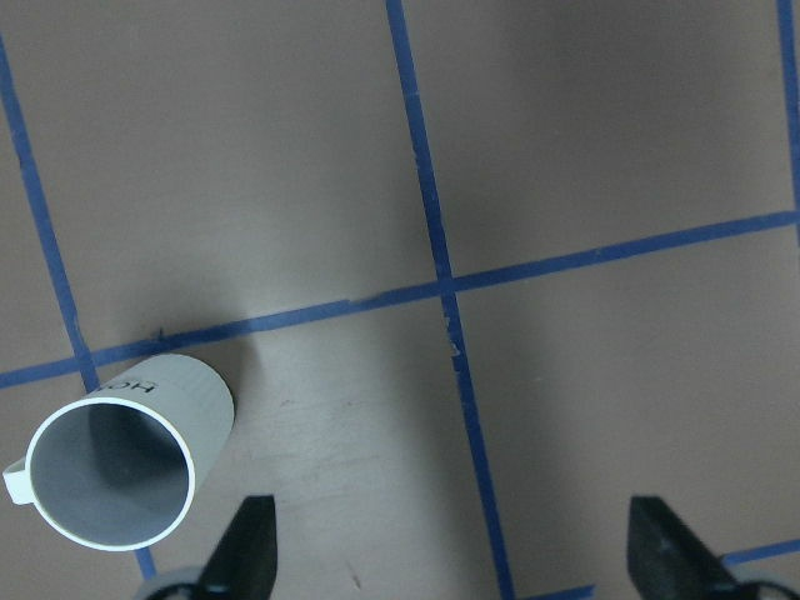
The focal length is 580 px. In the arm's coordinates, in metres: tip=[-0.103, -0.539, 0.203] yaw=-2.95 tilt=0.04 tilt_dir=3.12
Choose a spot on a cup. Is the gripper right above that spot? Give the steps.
Cup: at (113, 469)
Spot straight below the gripper: (410, 348)
Offset right in the image ≈ -0.183 m
Offset up in the image ≈ -0.062 m
Image right, in the arm's axes = (cos(yaw), sin(yaw)) = (cos(-2.95), sin(-2.95)) = (-0.982, -0.190)
Image up, in the arm's axes = (-sin(yaw), cos(yaw)) = (0.190, -0.982)
Move = offset right × image right + offset up × image up = -0.183 × (-0.982, -0.190) + (-0.062) × (0.190, -0.982) = (0.168, 0.096) m
Goal = tip + move = (-0.103, -0.539) + (0.168, 0.096) = (0.065, -0.443) m
Distance to move = √(0.168² + 0.096²) = 0.193 m
Lined up (within 0.02 m)? 0.193 ≥ 0.02, so no
